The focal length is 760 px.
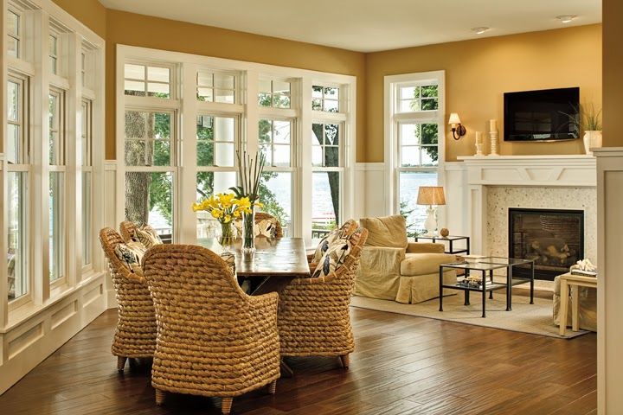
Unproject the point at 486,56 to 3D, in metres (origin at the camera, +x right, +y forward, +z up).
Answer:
(2.03, 8.80, 1.75)

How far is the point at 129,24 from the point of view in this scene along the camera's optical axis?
24.3 ft

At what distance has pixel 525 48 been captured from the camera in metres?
8.48

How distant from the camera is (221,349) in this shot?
394 cm

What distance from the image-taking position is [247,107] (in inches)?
331

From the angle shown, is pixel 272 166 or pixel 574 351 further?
pixel 272 166

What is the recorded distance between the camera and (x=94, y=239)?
700 cm

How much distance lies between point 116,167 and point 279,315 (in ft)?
10.5

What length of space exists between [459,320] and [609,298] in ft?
10.1

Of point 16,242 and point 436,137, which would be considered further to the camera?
point 436,137

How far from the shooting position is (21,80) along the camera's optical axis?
5.12 m

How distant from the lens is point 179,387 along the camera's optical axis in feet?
13.2

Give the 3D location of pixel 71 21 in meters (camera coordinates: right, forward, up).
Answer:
(-1.88, 5.95, 1.46)

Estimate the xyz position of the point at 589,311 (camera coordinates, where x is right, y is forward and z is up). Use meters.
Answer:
(2.23, 6.09, -0.84)

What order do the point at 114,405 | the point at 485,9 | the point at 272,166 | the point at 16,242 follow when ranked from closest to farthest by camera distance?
1. the point at 114,405
2. the point at 16,242
3. the point at 485,9
4. the point at 272,166

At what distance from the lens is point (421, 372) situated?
4.90 meters

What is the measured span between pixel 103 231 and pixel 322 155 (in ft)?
16.3

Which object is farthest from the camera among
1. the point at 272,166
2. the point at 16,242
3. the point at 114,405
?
the point at 272,166

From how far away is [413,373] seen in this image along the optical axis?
486 cm

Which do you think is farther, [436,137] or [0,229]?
[436,137]

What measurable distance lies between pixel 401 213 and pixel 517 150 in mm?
1783

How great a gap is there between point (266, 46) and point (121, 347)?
4713mm

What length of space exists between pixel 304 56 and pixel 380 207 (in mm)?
2165
